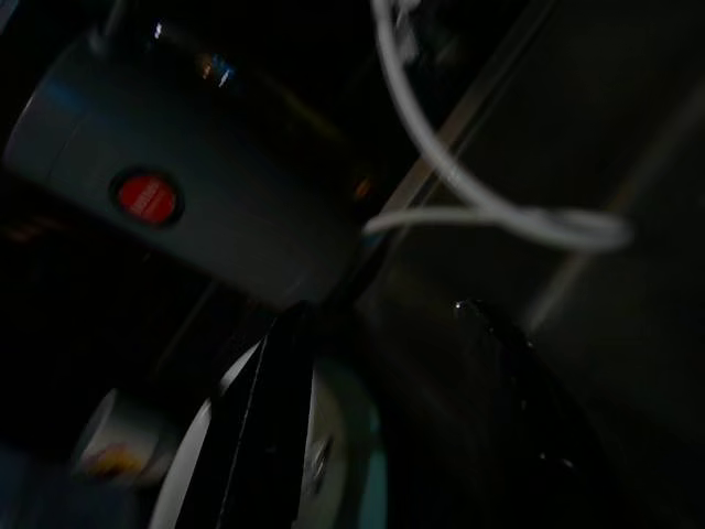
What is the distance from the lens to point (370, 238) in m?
0.40

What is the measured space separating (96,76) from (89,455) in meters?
0.34

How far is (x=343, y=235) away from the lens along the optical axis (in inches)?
14.85

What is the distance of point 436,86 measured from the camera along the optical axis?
0.43 m

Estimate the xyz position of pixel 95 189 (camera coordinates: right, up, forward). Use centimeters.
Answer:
(-16.9, 4.6, 29.3)

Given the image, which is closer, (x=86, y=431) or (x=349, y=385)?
(x=349, y=385)

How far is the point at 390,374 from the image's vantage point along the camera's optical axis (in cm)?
29.3

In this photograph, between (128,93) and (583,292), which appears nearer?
(128,93)

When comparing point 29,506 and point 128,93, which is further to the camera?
point 29,506

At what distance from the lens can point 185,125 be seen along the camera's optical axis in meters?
0.30

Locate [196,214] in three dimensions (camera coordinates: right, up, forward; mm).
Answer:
(-110, 31, 312)

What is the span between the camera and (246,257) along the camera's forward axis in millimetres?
340

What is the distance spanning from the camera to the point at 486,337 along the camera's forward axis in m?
0.09

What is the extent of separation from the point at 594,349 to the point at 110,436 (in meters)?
0.46

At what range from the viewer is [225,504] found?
6.1 cm

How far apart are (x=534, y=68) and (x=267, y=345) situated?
40.0cm

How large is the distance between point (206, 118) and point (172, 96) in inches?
1.01

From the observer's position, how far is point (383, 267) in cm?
39.2

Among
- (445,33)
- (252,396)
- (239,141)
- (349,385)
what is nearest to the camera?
(252,396)

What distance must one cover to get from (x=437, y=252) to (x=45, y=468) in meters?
0.42

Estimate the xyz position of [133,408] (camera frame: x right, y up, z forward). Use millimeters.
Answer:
(-222, -151, 450)

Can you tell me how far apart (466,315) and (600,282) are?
38.9 cm

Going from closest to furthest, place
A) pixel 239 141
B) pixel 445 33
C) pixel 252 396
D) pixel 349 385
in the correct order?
pixel 252 396
pixel 349 385
pixel 239 141
pixel 445 33
